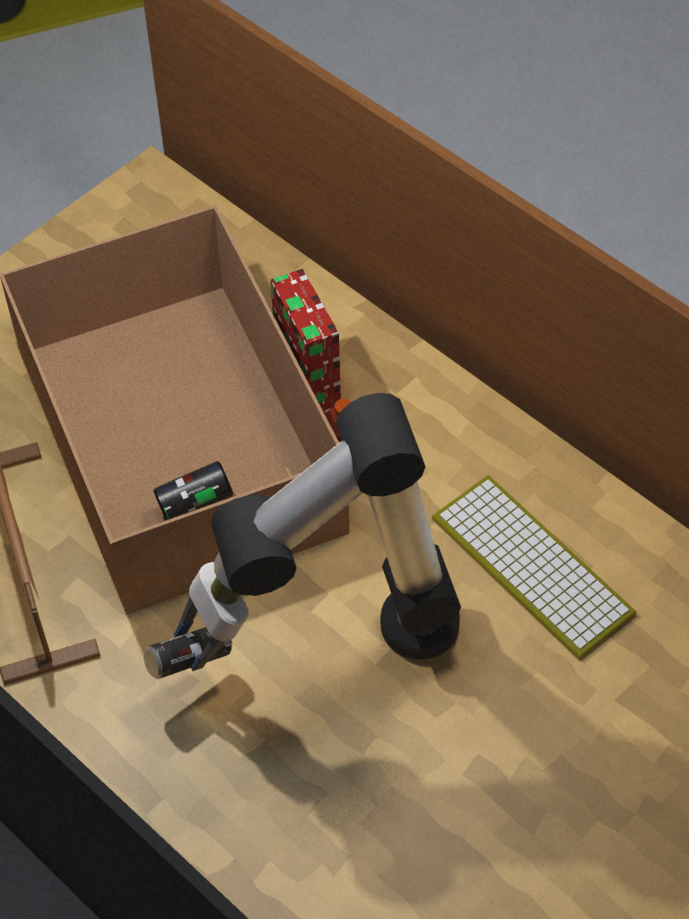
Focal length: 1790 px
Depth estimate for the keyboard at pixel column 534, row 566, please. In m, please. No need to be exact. 3.0 m
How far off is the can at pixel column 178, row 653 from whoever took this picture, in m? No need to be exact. 2.8 m
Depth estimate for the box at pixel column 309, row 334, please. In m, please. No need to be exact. 3.0 m
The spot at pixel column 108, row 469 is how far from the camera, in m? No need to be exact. 3.1 m
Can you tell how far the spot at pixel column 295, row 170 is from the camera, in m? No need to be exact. 3.3 m
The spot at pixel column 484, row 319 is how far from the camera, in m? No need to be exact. 3.2 m
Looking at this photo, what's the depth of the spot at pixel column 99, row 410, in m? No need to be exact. 3.2 m
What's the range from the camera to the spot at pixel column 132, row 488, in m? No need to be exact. 3.1 m
